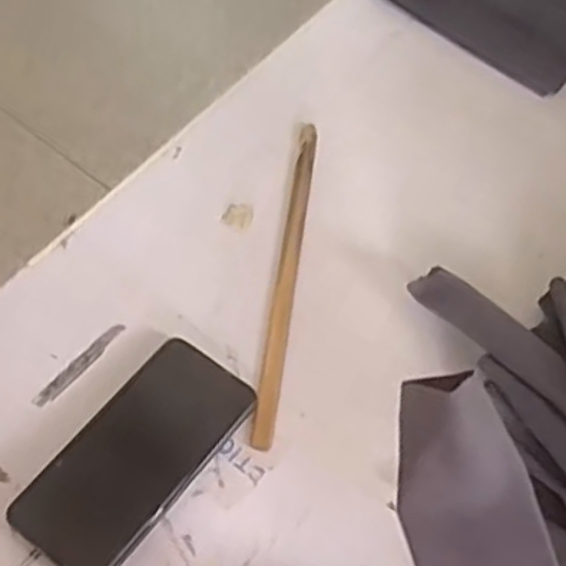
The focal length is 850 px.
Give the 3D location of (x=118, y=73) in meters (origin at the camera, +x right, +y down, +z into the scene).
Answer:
(-0.358, -0.453, 1.862)

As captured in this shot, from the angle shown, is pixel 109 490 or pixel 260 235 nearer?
pixel 109 490

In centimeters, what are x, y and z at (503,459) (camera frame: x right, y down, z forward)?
(7.2, 5.7, 27.5)

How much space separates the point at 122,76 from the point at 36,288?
1336mm

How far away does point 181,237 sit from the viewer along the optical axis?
2.099 ft

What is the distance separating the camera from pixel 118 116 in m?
1.81

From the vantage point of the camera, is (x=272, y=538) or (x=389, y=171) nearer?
(x=272, y=538)

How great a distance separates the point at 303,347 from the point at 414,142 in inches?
8.04

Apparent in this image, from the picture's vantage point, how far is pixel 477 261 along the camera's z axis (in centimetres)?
62.6

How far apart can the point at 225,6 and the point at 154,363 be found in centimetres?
152.6

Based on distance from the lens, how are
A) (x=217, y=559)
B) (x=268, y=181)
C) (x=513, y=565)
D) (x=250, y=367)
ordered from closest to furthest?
(x=513, y=565) < (x=217, y=559) < (x=250, y=367) < (x=268, y=181)

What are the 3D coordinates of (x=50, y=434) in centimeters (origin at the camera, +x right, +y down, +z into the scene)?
(-15.6, 10.2, 56.1)

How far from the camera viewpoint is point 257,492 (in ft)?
1.78

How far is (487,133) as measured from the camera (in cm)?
69.2

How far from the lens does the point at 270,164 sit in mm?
671

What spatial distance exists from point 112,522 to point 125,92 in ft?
4.79

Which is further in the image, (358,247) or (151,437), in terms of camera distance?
(358,247)

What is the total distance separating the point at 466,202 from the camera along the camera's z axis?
0.66 m

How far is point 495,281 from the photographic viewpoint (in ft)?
2.01

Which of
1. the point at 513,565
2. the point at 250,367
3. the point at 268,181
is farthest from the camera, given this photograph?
the point at 268,181

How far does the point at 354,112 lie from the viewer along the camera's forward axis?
700 millimetres

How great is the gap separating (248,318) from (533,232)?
224 mm
